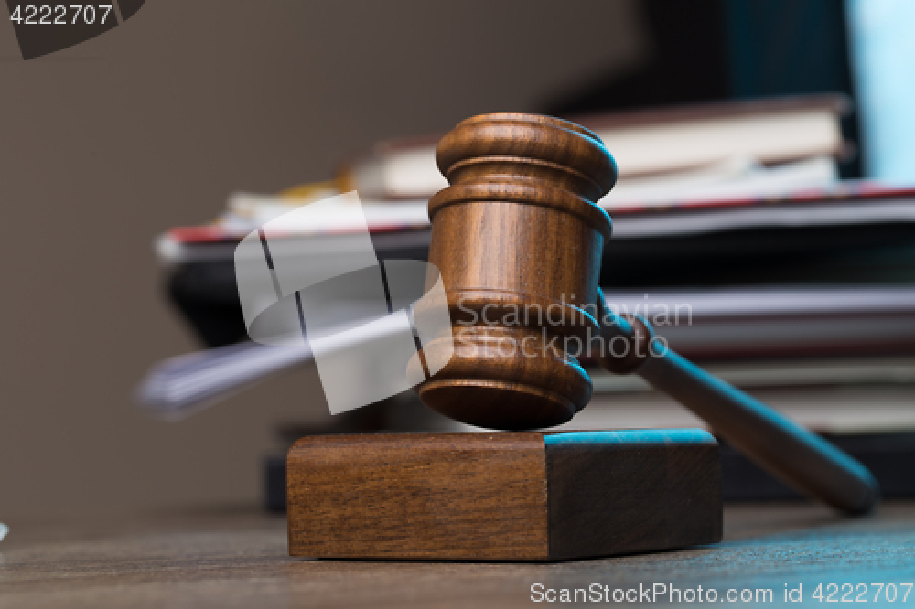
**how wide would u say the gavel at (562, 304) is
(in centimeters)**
Approx. 7.9 centimeters.

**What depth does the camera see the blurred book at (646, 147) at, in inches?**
Approx. 25.9 inches.

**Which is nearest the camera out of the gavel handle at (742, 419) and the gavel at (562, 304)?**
The gavel.

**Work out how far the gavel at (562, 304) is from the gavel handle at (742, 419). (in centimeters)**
Approx. 11.6 centimeters.

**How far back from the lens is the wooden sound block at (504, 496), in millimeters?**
Approx. 354 millimeters.

